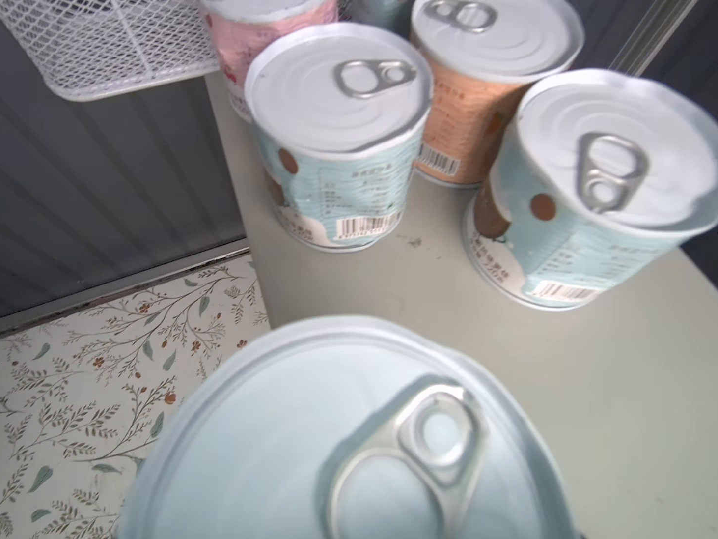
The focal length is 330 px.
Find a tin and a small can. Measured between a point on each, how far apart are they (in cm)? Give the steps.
Tin: at (496, 31), depth ≈ 14.9 cm
Small can: at (339, 84), depth ≈ 13.2 cm
Gap across the image ≈ 7.8 cm
Depth gap = 14.9 − 13.2 = 1.7 cm
Distance = √(gap across the image² + depth gap²) = √(7.8² + 1.7²) = 8.0 cm
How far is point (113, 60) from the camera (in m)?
0.210
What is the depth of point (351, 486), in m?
0.065
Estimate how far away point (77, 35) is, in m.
0.195
